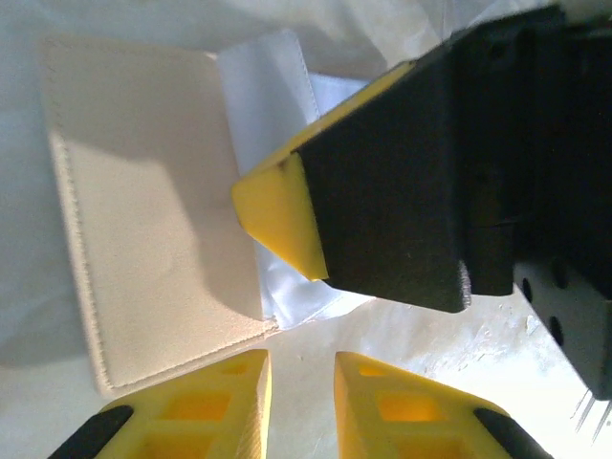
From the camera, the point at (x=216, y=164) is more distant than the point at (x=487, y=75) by 62 mm.
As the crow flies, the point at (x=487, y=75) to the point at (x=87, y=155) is 111 mm.
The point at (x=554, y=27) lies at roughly 70 mm from the camera.
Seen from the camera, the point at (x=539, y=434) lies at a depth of 267 mm.
